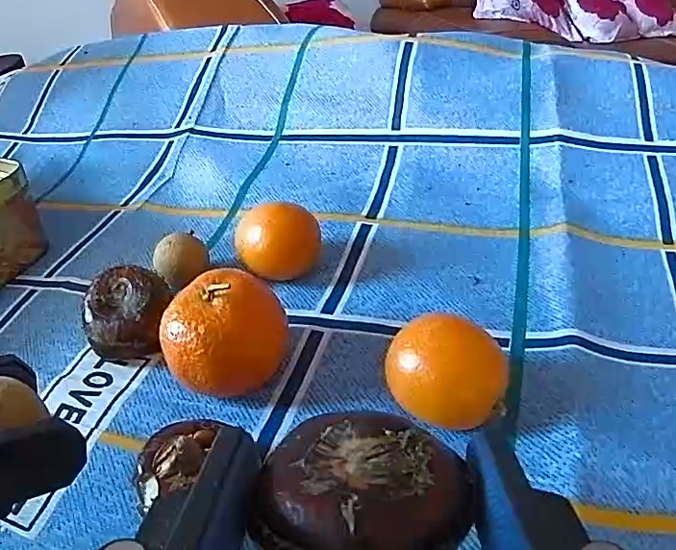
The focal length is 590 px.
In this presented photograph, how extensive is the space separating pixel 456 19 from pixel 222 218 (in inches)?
85.50

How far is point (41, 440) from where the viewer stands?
11.7cm

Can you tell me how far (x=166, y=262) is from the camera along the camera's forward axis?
0.26 metres

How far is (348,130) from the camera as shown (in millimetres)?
363

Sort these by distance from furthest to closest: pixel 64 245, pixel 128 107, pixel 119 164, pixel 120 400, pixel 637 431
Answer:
pixel 128 107
pixel 119 164
pixel 64 245
pixel 120 400
pixel 637 431

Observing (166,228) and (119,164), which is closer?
(166,228)

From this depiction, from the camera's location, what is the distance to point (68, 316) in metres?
0.26

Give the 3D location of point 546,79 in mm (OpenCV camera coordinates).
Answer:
(130, -123, 340)

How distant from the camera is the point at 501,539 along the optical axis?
0.289ft

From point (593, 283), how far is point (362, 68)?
0.21m

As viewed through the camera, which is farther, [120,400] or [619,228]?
[619,228]

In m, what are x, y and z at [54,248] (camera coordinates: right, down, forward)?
(-0.165, -0.016, 0.315)

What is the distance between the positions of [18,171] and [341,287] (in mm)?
186

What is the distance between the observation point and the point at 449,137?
0.34 metres

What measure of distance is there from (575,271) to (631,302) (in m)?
0.03

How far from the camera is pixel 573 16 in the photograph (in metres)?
2.17

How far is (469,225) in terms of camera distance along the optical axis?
0.965ft

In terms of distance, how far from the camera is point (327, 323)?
0.24m

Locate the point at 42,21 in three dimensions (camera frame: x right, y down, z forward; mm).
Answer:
(-1262, -1083, 2127)

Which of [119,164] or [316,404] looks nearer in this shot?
[316,404]

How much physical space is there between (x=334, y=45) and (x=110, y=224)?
7.62 inches

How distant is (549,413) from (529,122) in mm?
203

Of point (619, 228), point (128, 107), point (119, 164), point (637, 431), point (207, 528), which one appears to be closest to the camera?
point (207, 528)
